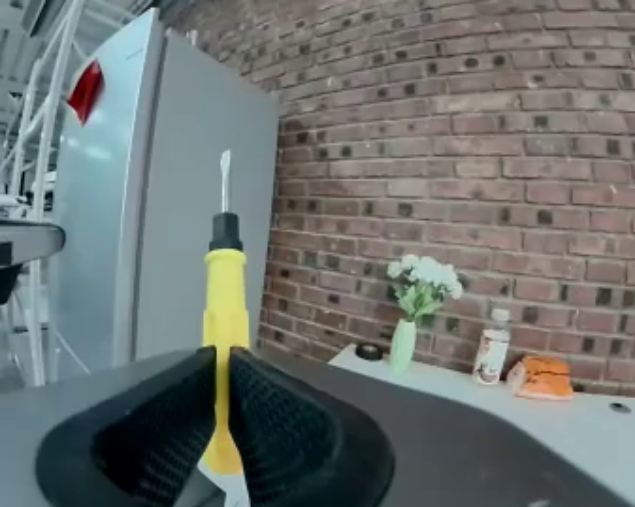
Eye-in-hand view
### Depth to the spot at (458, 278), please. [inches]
30.5

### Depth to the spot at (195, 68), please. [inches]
21.5

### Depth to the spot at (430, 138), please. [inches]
30.6

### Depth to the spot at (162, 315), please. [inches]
22.9

